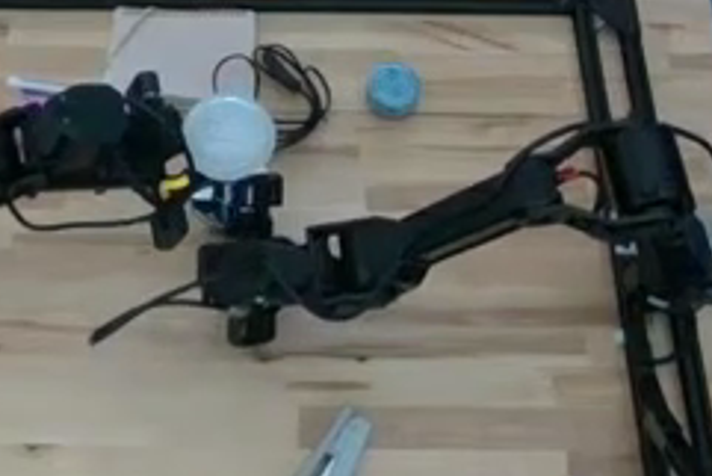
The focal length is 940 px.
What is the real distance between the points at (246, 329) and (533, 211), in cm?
36.7
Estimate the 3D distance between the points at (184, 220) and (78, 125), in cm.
15.3
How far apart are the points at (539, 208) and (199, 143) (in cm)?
39.0
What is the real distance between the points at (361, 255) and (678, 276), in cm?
31.5
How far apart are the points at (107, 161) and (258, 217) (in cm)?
17.4
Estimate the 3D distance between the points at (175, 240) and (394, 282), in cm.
21.9
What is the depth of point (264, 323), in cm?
99.4
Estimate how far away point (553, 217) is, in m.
0.724
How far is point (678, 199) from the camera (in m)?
0.696
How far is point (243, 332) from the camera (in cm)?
98.0
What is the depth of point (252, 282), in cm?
84.3
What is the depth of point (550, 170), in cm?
72.9
